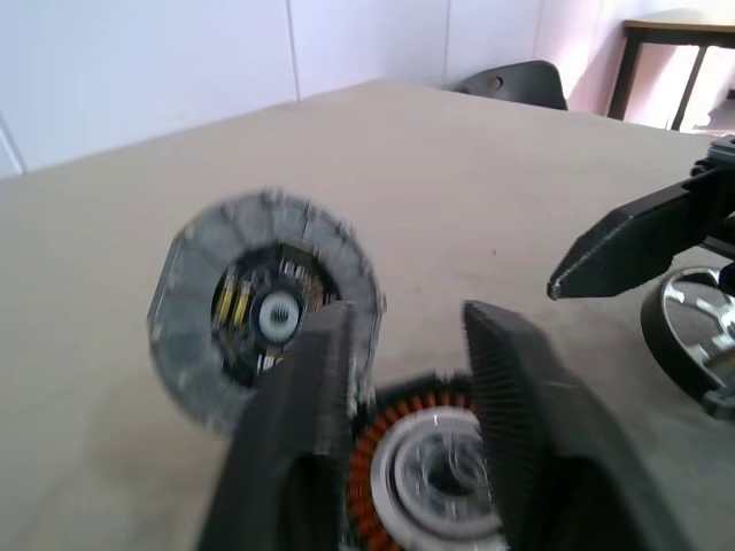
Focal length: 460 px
**closer one? the spot at pixel 455,261 / the spot at pixel 703,465**
The spot at pixel 703,465.

**which is deeper the spot at pixel 624,320 or the spot at pixel 706,237**
The spot at pixel 624,320.

**Compute the norm of the vector from the spot at pixel 366,518 to the spot at pixel 703,465. [inches]**
Approximately 5.0in.

**At what distance from the camera does the spot at pixel 154,305 appear, in inches?**
Approximately 4.8in.

**Say how far the spot at pixel 455,261 is from the spot at pixel 154,305. [inches]**
Approximately 7.5in.

